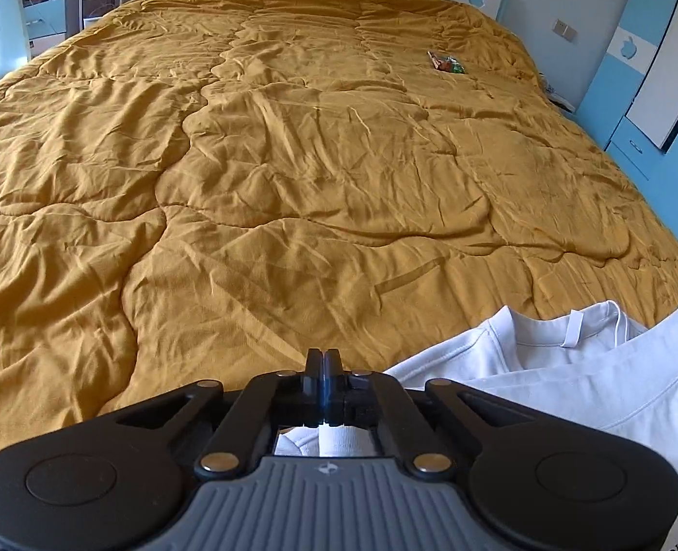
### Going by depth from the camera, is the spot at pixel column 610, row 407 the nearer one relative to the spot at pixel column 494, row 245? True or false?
True

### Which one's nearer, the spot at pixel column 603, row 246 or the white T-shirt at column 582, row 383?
The white T-shirt at column 582, row 383

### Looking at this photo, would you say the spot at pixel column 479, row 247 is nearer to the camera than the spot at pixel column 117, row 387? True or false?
False

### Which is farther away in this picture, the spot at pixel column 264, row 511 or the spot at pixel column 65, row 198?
The spot at pixel column 65, row 198

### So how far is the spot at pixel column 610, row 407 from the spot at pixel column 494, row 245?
Around 20.0 centimeters

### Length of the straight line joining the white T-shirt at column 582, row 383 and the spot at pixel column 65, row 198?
Around 46.7 centimeters

